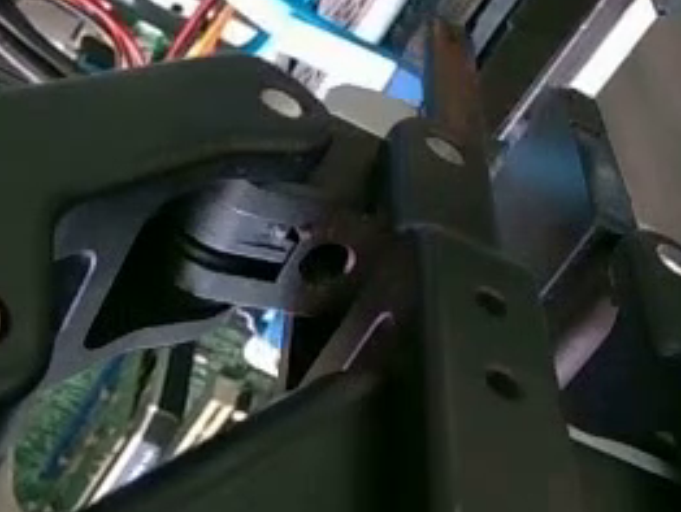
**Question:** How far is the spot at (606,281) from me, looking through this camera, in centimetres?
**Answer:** It's 12.2 cm away.

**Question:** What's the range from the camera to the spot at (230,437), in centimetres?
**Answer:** The camera is 7.9 cm from the spot at (230,437).

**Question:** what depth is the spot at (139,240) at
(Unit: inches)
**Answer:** 4.2 in or so.

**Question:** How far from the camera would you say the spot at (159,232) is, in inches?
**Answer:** The depth is 4.2 in.

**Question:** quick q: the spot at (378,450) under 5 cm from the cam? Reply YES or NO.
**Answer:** NO

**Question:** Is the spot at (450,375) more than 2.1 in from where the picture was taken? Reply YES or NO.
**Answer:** YES

